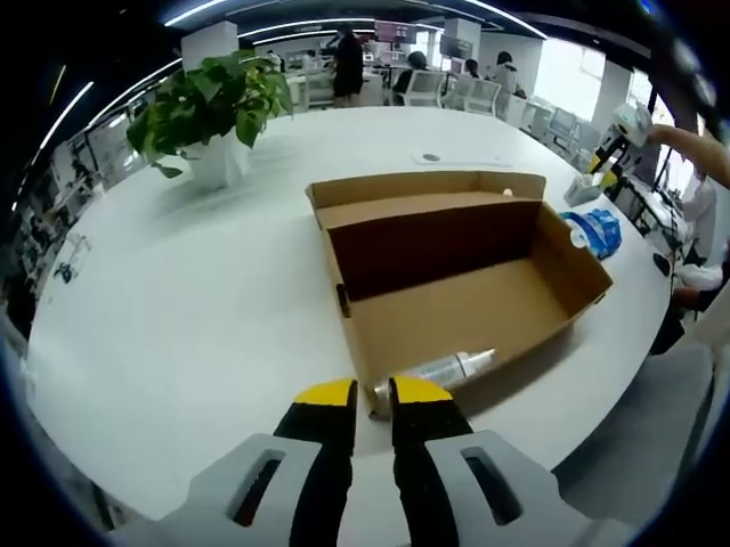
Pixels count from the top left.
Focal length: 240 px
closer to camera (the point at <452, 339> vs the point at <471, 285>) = The point at <452, 339>.
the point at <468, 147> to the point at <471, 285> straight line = 507 mm.
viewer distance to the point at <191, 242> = 324 mm.
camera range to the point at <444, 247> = 269 mm.
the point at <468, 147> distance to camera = 587 mm.
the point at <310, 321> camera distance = 246 mm.
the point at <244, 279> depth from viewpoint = 279 mm.
